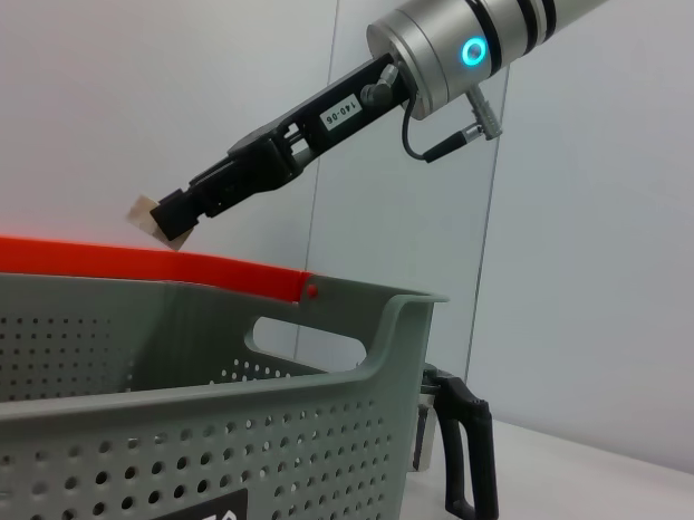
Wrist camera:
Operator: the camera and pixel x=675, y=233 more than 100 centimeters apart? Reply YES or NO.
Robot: NO.
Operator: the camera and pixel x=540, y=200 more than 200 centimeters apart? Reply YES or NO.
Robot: NO.
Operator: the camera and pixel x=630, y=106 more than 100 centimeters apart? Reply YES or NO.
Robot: NO.
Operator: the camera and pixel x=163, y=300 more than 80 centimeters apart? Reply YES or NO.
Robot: NO.
